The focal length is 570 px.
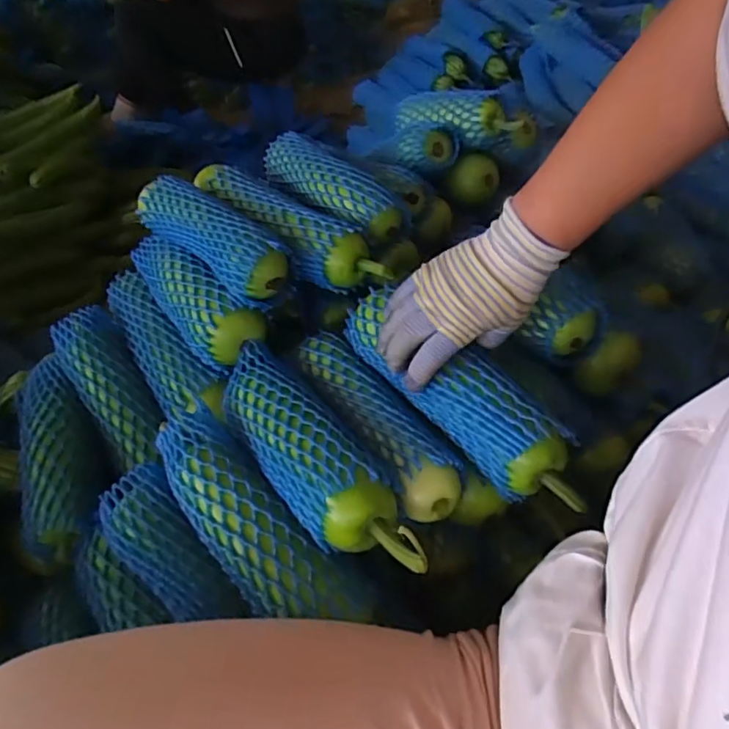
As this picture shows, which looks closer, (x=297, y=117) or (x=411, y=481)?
(x=411, y=481)

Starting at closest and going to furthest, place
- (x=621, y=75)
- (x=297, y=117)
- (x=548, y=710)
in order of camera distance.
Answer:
(x=548, y=710)
(x=621, y=75)
(x=297, y=117)

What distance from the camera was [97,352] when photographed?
58.7cm

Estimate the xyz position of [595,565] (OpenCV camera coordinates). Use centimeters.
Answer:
(14.2, 12.4, 35.1)

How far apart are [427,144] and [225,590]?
53.2cm

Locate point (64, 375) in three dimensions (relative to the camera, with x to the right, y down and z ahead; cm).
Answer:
(-31.7, 1.2, 60.0)

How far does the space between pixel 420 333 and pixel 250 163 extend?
1.100m

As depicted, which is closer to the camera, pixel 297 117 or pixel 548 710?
pixel 548 710

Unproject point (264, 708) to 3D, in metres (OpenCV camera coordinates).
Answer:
(-0.053, 0.183, 0.303)

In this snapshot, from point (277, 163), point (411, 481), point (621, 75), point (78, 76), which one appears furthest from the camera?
point (78, 76)

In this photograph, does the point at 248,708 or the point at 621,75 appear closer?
the point at 248,708

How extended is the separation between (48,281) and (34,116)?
0.361m

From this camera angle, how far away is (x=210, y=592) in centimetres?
44.8

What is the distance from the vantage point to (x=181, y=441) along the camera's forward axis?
0.474 m

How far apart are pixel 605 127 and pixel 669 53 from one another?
5.2cm

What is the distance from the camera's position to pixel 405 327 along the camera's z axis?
0.470 metres

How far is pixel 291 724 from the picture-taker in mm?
302

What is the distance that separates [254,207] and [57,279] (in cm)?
77.6

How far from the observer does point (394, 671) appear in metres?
0.336

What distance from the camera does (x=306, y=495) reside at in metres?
0.409

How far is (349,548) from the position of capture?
405 mm

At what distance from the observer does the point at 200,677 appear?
31.4 centimetres

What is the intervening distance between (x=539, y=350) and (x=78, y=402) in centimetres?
46.3
